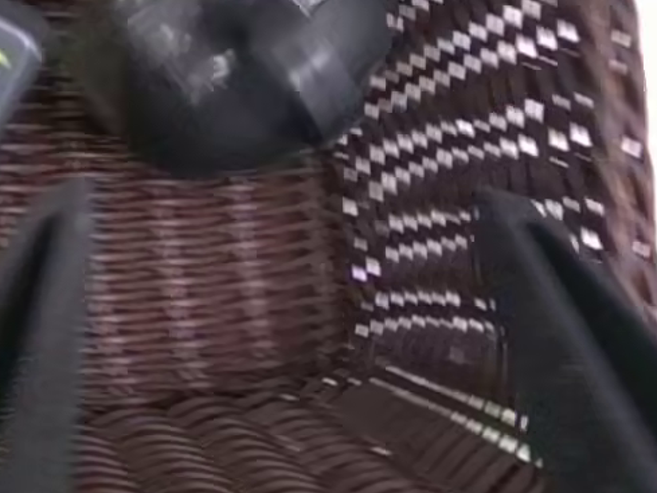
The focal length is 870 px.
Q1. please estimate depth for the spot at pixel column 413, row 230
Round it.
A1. 25 centimetres.

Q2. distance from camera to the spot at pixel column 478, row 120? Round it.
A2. 22 centimetres.

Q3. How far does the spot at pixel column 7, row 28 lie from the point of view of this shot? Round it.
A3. 18 centimetres.

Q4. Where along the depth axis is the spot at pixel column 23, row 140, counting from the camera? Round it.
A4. 23 centimetres.

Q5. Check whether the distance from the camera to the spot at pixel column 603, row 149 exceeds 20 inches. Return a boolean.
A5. False

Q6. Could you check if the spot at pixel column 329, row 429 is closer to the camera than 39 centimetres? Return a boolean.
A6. True

